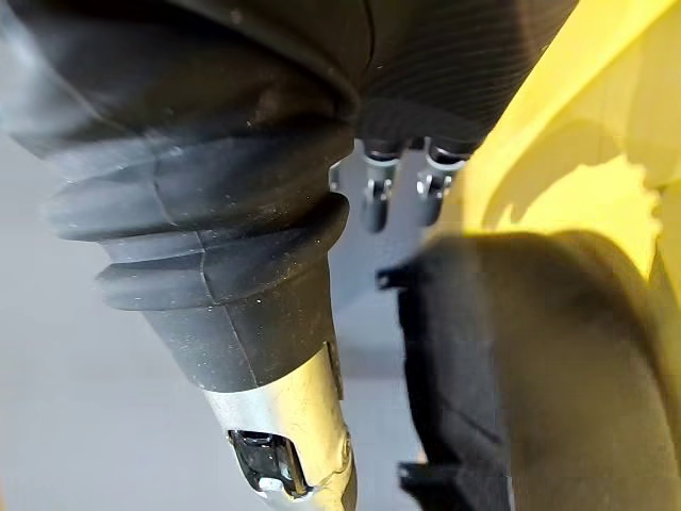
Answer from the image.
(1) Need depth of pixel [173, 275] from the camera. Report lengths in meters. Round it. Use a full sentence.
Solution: In this image, the depth of pixel [173, 275] is roughly 0.06m.
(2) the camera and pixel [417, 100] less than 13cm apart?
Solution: yes
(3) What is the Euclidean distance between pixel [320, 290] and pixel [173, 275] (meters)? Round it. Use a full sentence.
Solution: Between pixel [320, 290] and pixel [173, 275], the distance is 0.03m.
